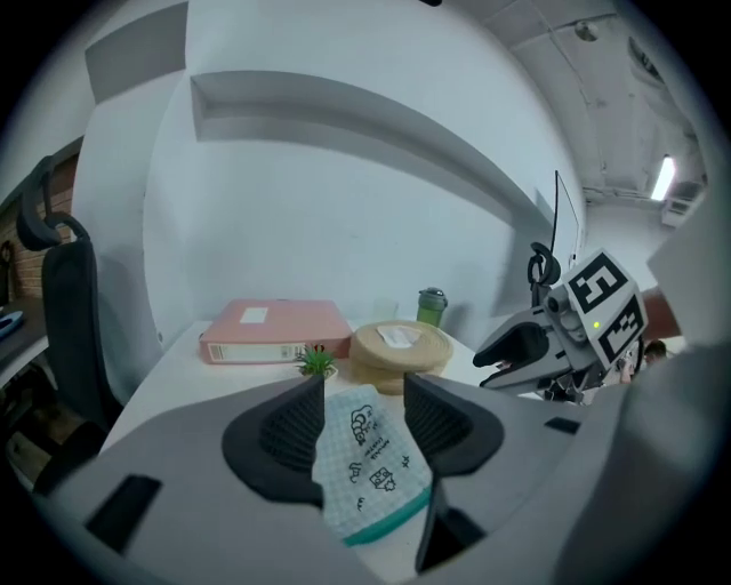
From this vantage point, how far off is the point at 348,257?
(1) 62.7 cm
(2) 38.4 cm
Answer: 1
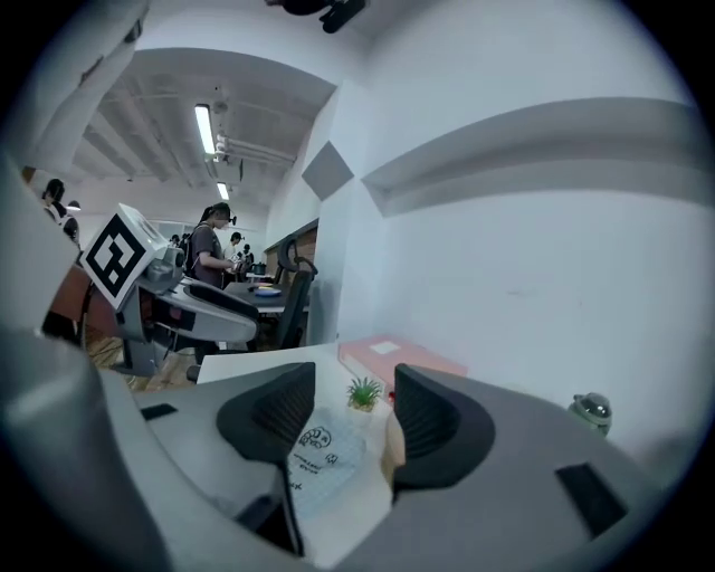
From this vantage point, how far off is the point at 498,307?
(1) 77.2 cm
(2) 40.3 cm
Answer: 2
